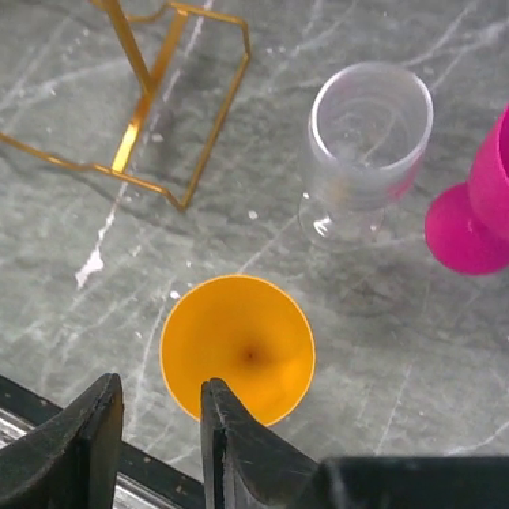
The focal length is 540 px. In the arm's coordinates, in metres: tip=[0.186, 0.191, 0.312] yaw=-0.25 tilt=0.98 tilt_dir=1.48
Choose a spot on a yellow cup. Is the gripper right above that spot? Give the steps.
Yellow cup: at (236, 330)
Going straight down, the gripper lands at: (252, 372)
Gap right in the image ≈ -0.008 m
Gap up in the image ≈ 0.028 m
Image right, in the arm's axes = (cos(yaw), sin(yaw)) = (cos(-0.25), sin(-0.25)) = (0.969, -0.247)
Image up, in the arm's axes = (-sin(yaw), cos(yaw)) = (0.247, 0.969)
Move = gap right × image right + gap up × image up = -0.008 × (0.969, -0.247) + 0.028 × (0.247, 0.969) = (-0.001, 0.029) m
Goal = tip + move = (0.186, 0.191) + (-0.001, 0.029) = (0.185, 0.220) m
Distance to move = √((-0.001)² + 0.029²) = 0.029 m
Lined up (within 0.02 m)? 0.029 ≥ 0.02, so no
